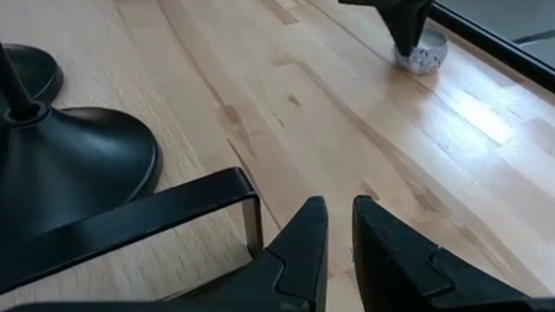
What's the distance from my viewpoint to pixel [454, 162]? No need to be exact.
14 in
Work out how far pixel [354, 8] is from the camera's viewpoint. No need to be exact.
24 in
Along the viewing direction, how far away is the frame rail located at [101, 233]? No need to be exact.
3 in
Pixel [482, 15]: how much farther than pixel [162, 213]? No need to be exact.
95 in
